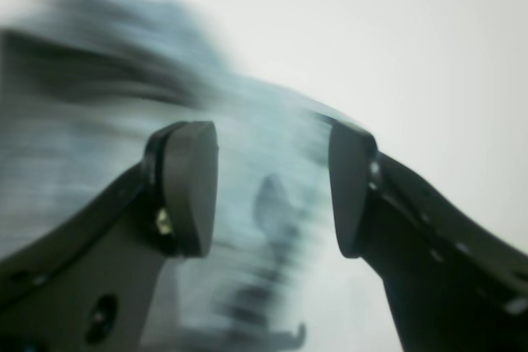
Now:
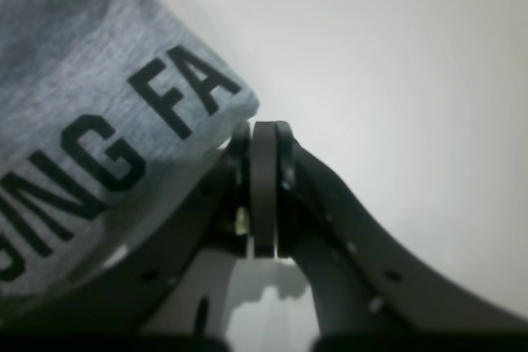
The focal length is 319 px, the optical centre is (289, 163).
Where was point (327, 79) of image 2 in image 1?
[339, 86]
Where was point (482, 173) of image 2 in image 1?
[469, 128]
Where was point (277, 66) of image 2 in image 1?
[302, 85]
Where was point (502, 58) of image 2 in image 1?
[454, 45]
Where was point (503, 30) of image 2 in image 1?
[448, 25]
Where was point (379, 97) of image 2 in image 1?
[379, 91]
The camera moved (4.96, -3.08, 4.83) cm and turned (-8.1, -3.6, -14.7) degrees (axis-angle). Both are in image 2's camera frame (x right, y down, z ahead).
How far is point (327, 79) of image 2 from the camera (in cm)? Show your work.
Same point in image 1: (339, 86)
Lens distortion: small
Corrected for the turn = (339, 86) rotated by (8.1, 3.6, 14.7) degrees = (387, 54)
Parallax in x = 387 - 327 = 60 px
Pixels from centre = 387 - 289 = 98 px
Depth = (focal length · move right - pixels from centre · move ahead) / parallax = (319 · 4.96 - 98 · 4.83) / 60 = (1582.24 - 473.34) / 60 = 1108.9 / 60 = 18.5 cm
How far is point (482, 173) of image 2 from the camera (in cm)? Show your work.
Same point in image 1: (469, 128)
Lens distortion: small
Corrected for the turn = (469, 128) rotated by (8.1, 3.6, 14.7) degrees = (509, 132)
Parallax in y = 132 - 173 = -41 px
Pixels from centre = 132 - 163 = -31 px
Depth = (focal length · move down - pixels from centre · move ahead) / parallax = (319 · (-3.08) - (-31) · 4.83) / (-41) = (-982.52 - (-149.73)) / (-41) = -832.79 / (-41) = 20.3 cm
